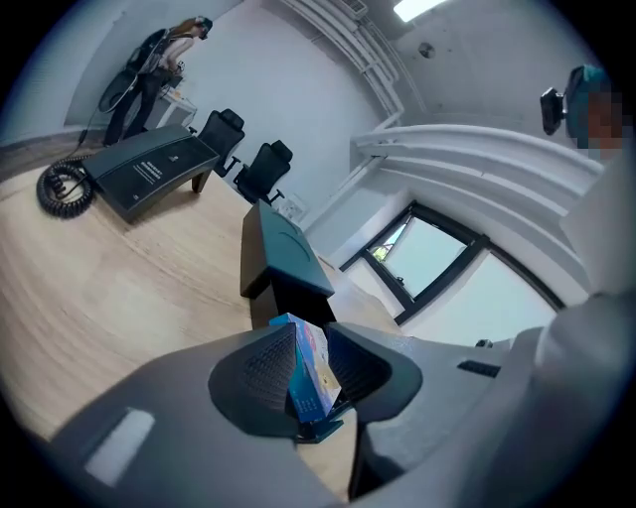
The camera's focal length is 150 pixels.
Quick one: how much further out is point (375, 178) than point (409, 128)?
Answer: About 3.2 feet
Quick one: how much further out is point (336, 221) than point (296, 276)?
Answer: About 6.1 feet
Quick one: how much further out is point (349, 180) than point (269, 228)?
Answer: About 5.6 feet
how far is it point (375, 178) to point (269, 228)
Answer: About 7.4 feet
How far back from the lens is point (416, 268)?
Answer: About 4.9 feet
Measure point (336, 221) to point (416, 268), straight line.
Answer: About 3.9 feet
